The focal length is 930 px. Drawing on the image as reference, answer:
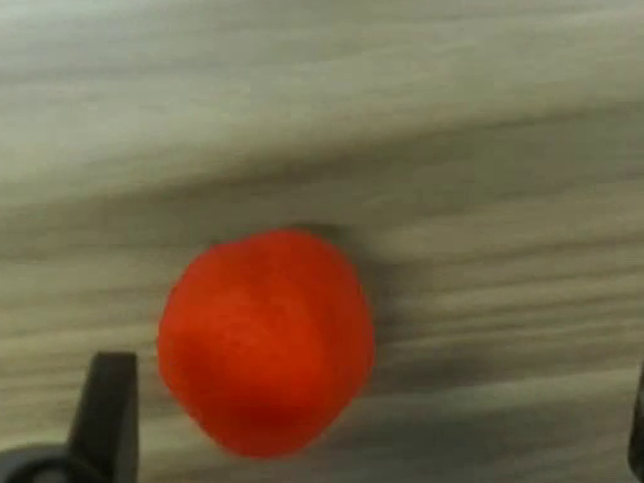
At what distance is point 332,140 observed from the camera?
0.676 ft

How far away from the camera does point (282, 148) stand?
206mm

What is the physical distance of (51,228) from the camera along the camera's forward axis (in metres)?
0.21

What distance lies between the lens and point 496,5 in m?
0.20

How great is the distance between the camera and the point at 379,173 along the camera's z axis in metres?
0.21

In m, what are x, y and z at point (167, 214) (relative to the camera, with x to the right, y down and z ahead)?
(-0.035, -0.006, 0.208)

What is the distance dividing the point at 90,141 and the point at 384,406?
91mm

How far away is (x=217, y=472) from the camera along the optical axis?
223mm

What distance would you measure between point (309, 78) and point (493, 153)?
0.04 metres

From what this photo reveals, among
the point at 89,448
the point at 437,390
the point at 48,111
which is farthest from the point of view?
the point at 437,390

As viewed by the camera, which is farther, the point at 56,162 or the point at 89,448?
the point at 56,162

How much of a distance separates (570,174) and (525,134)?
14mm

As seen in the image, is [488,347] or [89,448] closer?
[89,448]

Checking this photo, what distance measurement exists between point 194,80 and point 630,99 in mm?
93

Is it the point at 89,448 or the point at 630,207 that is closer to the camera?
the point at 89,448

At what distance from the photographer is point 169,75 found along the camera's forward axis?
201mm

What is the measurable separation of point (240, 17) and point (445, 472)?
0.381 ft

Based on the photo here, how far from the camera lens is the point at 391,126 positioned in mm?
206

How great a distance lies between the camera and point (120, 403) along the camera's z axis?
13.2 centimetres

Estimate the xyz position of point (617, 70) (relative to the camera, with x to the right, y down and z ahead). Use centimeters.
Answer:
(6.2, -3.6, 20.6)

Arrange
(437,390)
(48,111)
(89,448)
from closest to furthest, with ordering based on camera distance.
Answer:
(89,448) < (48,111) < (437,390)

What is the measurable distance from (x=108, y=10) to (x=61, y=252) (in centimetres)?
5.5

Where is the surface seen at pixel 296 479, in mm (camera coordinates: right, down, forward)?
(-6, 58, 225)
